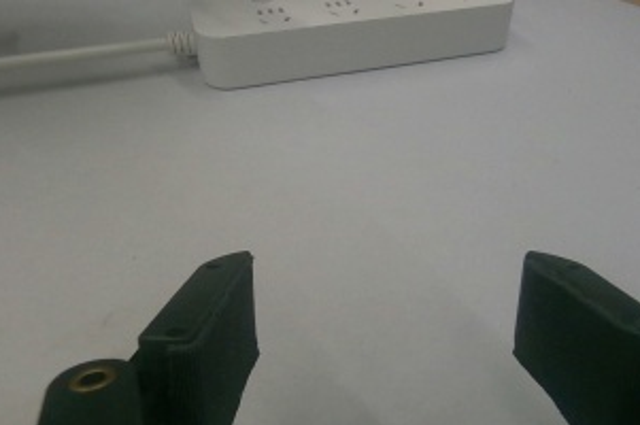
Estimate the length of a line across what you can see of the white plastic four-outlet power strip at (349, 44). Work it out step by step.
Actual size ≈ 19.6 cm
Edges: (194, 44), (504, 44)
Size in the image = 504 − 194 = 310 px
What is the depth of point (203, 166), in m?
0.22
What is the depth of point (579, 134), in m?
0.24
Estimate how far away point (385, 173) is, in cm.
21.7
